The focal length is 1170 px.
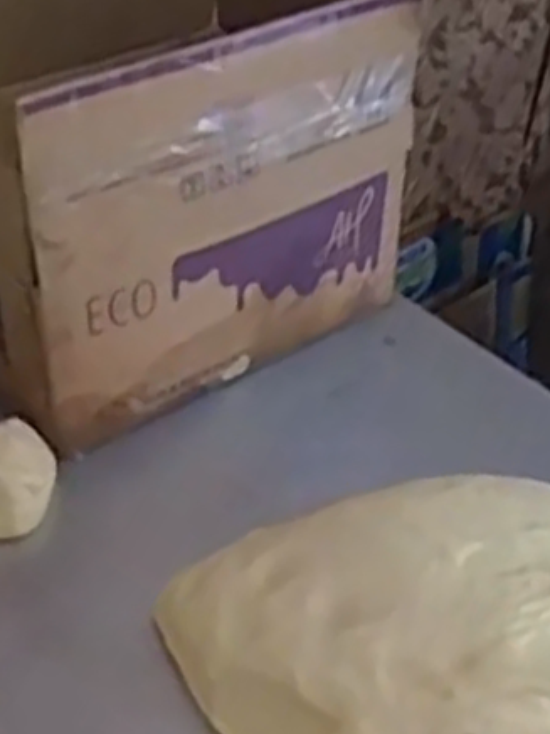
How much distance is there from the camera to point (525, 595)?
0.66m

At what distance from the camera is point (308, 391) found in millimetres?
943

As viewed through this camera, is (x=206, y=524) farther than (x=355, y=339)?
No

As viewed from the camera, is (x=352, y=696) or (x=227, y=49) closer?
(x=352, y=696)

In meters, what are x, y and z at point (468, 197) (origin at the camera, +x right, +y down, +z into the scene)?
(0.284, -0.248, 1.710)

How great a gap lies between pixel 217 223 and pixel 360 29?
16.5 cm

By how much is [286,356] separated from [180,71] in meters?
0.28

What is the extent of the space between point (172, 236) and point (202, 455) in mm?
178

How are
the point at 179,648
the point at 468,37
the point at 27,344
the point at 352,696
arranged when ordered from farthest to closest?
the point at 468,37 > the point at 27,344 > the point at 179,648 > the point at 352,696

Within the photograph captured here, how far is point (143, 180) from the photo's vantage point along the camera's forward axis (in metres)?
0.78

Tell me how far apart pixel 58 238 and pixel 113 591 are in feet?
0.81

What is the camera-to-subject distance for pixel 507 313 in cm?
185.5

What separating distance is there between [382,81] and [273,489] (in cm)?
31.3

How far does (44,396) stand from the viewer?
0.82m

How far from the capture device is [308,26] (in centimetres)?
77.9

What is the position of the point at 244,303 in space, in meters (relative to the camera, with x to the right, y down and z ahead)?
(-0.022, -0.048, 0.889)

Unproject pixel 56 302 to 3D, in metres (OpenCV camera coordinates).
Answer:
(-0.144, -0.043, 0.785)

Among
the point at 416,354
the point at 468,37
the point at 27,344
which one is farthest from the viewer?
the point at 468,37

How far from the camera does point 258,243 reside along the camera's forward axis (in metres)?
0.86

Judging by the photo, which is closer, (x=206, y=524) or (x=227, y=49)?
(x=227, y=49)

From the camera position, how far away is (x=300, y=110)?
2.695 ft

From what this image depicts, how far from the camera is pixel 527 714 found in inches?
24.68

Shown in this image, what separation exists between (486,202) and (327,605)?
1.16 metres
